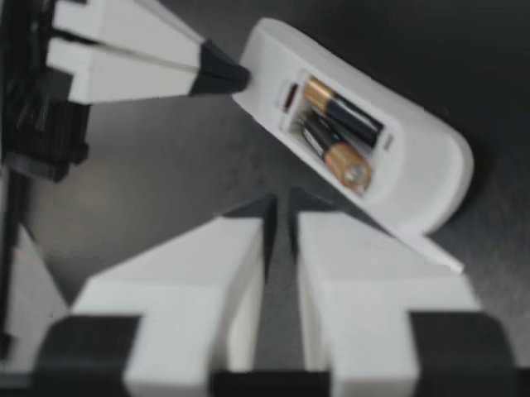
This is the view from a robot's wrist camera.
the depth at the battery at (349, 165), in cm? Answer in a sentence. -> The range from the camera to the battery at (349, 165) is 21.7 centimeters.
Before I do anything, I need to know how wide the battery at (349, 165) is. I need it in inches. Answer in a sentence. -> The physical width of the battery at (349, 165) comes out to 0.5 inches.
